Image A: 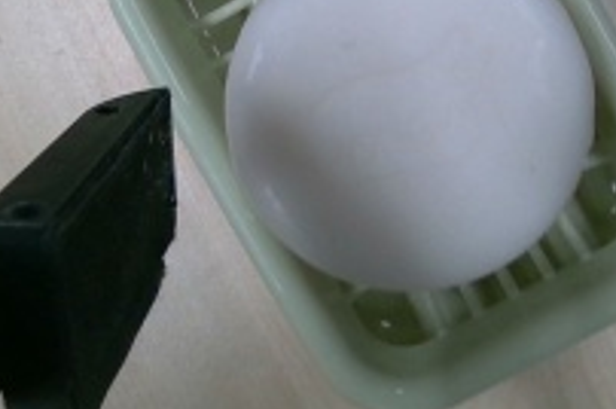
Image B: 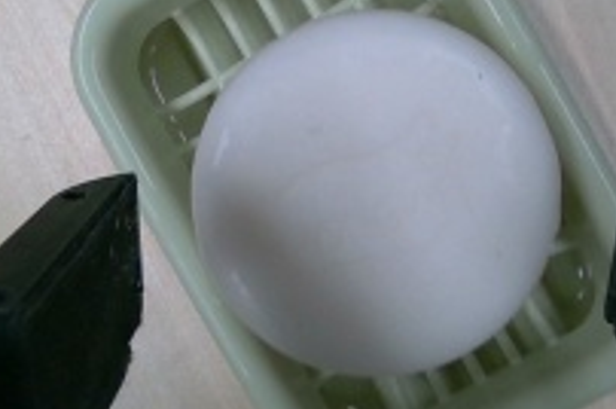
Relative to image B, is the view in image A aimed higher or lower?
Lower

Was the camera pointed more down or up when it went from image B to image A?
Down

